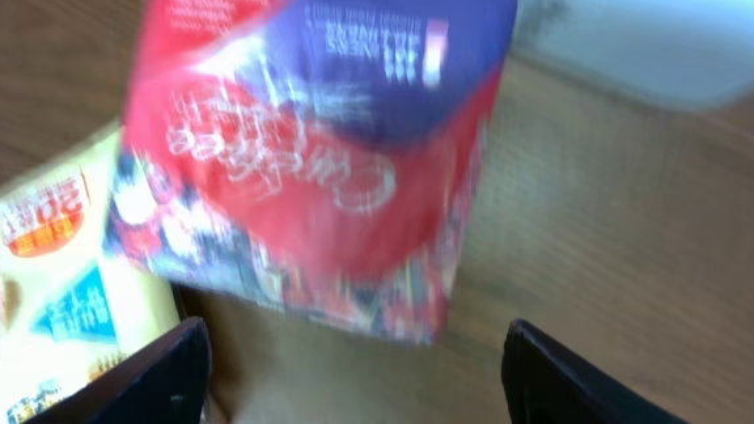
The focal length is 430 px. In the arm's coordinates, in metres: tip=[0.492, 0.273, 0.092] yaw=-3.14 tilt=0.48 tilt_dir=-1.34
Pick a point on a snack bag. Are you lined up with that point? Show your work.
Snack bag: at (318, 70)
Going straight down, the gripper lands at: (367, 304)
Offset right in the picture ≈ -0.015 m
Offset up in the picture ≈ 0.071 m
Picture right, in the arm's axes = (cos(yaw), sin(yaw)) = (cos(-3.14), sin(-3.14)) = (-1.000, -0.002)
Picture up, in the arm's axes = (-sin(yaw), cos(yaw)) = (0.002, -1.000)
Move = offset right · picture right + offset up · picture up = -0.015 · (-1.000, -0.002) + 0.071 · (0.002, -1.000) = (0.015, -0.071) m
New position = tip + move = (0.492, 0.273) + (0.015, -0.071) = (0.507, 0.202) m
Distance to move = √(0.015² + (-0.071)²) = 0.073 m
Lined up (within 0.02 m)? 0.073 ≥ 0.02, so no
